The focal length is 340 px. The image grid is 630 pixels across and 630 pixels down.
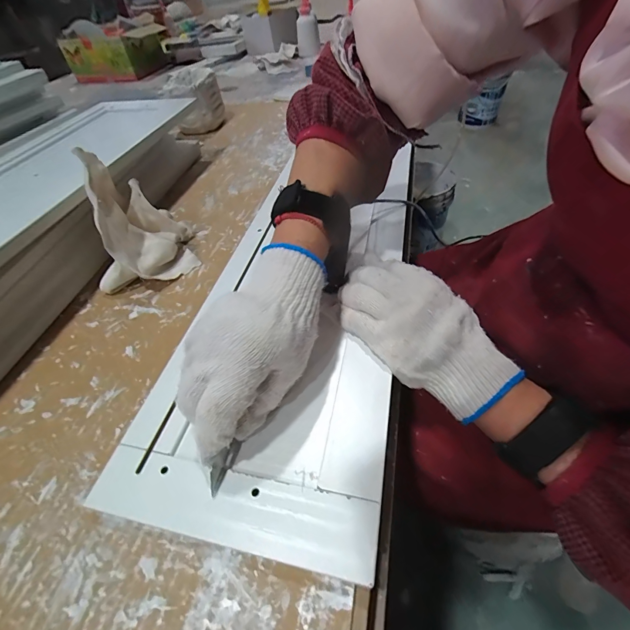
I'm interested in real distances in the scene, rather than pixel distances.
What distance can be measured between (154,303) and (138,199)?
4.55 inches

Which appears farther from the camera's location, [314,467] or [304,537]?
[314,467]

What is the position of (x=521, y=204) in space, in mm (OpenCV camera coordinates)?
(1017, -547, 1682)

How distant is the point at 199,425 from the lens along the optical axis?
0.636 feet

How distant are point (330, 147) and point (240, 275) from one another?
0.150 meters

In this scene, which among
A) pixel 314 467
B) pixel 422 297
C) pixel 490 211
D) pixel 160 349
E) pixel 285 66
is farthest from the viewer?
pixel 490 211

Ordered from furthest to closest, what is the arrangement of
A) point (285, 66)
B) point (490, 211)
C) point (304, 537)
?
1. point (490, 211)
2. point (285, 66)
3. point (304, 537)

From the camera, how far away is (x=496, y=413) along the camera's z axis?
0.232 meters

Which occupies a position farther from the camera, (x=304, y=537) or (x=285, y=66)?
(x=285, y=66)

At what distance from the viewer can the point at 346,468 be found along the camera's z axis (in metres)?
0.214

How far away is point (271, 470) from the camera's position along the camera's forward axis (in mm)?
219

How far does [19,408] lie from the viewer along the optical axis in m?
0.278

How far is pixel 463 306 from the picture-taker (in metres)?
0.255

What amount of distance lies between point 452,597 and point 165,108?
1.143 m

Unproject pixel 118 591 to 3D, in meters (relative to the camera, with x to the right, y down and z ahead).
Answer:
(-0.110, 0.155, 0.191)

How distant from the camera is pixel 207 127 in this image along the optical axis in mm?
668

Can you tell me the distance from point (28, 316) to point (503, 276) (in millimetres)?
471

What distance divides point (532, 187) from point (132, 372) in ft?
6.459

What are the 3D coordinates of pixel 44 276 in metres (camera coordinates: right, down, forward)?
(-0.275, -0.040, 0.347)

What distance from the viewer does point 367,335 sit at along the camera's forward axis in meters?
0.260

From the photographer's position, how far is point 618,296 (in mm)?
211

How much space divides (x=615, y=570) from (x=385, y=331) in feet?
0.577

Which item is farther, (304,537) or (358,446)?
(358,446)
